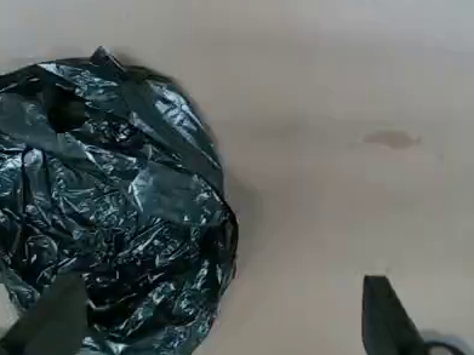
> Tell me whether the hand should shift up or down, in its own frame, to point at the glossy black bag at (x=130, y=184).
down
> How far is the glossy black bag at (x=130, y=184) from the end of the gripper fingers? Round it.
32 centimetres
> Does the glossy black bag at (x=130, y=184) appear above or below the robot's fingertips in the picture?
above
